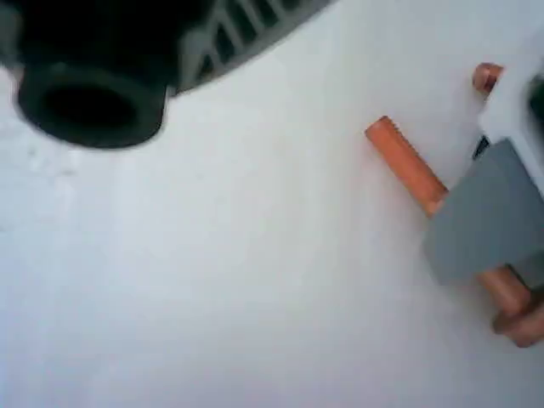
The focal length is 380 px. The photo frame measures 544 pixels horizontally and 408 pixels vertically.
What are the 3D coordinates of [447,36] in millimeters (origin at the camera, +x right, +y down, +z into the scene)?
(103, -92, 221)

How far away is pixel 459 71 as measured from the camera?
0.222 m

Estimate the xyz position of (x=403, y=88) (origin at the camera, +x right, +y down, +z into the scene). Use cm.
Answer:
(8.0, -6.4, 22.6)

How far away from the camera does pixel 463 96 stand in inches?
8.79

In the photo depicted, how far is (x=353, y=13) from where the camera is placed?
0.223m

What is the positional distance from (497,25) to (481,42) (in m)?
0.013

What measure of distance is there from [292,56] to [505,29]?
120mm

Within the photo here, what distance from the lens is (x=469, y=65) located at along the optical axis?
8.71 inches

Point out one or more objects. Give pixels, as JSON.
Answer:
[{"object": "black sleeve", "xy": [89, 102]}, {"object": "held bolt", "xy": [408, 166]}]

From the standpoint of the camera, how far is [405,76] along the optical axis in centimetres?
22.5

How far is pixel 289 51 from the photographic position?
0.230 meters

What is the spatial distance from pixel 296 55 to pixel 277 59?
0.037 feet

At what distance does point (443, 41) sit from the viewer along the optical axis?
0.725 ft

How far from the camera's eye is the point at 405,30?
0.730ft

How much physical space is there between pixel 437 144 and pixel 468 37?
0.062 m
